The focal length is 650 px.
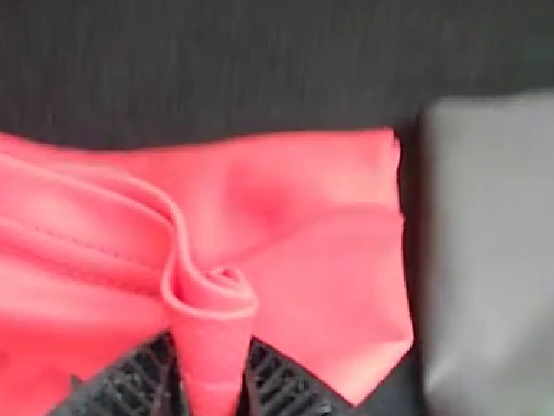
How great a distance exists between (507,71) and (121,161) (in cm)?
14.2

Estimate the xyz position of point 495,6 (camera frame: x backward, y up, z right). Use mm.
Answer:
(-247, 73, 79)

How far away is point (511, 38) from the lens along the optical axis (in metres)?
0.25

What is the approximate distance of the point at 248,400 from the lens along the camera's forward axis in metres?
0.11

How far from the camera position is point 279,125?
23.4 cm

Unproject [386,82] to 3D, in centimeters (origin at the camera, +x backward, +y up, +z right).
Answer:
(-24.0, 4.5, 3.9)

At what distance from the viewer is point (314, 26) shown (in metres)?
0.24

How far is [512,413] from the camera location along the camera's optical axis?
0.705 ft

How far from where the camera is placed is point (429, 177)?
23.0 cm

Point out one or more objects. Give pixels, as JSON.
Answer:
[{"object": "red shirt", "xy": [68, 235]}]

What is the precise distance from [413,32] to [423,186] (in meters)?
0.06

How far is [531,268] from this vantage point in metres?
0.23

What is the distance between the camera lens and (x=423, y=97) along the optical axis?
24.1 centimetres

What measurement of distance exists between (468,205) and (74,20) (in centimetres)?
14.9

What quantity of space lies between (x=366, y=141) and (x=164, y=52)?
77 millimetres
